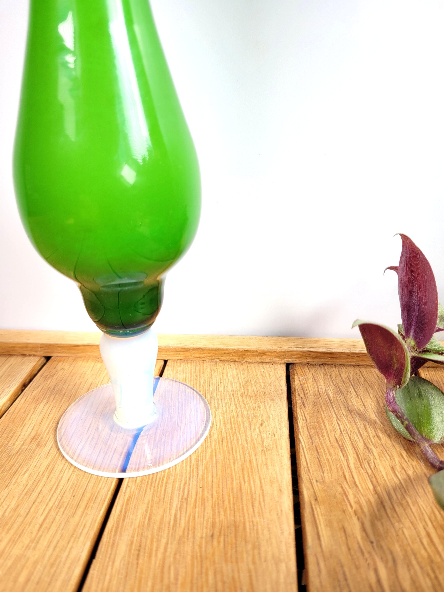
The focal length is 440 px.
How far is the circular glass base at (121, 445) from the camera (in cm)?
26.5
